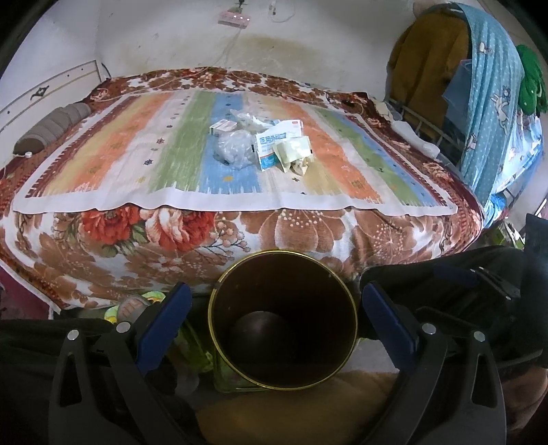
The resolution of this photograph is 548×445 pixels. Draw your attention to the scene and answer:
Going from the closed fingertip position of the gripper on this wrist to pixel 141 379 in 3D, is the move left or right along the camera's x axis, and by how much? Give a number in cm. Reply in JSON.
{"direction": "left", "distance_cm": 4.6}

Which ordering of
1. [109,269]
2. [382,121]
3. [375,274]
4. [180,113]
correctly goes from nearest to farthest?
[109,269] → [375,274] → [180,113] → [382,121]

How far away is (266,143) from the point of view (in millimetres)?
417

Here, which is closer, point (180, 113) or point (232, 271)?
point (232, 271)

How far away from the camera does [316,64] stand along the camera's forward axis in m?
1.079

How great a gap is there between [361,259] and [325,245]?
4.74 inches

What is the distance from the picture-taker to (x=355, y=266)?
1.518ft

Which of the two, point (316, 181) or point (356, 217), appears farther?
point (316, 181)

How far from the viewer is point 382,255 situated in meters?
0.446

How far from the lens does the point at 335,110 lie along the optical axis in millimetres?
1062

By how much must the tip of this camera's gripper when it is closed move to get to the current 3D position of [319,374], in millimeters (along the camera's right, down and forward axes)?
(64, 191, 127)

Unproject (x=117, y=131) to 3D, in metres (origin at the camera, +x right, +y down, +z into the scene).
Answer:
(-0.495, -0.296, 0.464)

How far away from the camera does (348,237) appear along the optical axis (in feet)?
1.337

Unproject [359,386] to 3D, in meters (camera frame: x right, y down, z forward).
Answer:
(0.144, 0.280, 0.268)

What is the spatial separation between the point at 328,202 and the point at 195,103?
0.683m

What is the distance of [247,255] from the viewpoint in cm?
36.2

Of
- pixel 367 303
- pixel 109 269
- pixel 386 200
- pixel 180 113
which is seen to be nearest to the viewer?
pixel 367 303

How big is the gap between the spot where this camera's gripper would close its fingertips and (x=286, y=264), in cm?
27.3

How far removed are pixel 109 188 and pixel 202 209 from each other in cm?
20.8

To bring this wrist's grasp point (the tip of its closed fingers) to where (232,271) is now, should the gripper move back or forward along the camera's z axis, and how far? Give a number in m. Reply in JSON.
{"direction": "forward", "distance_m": 0.202}

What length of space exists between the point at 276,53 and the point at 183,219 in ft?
4.217

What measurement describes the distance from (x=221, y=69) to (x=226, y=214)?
1209mm

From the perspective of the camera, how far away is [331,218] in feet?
1.289

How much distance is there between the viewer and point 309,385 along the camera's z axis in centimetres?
22.8

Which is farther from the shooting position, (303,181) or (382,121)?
(382,121)

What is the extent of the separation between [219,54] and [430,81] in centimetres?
132.0

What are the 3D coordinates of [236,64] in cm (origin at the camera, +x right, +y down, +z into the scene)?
(-25.6, -102.4, 102.0)
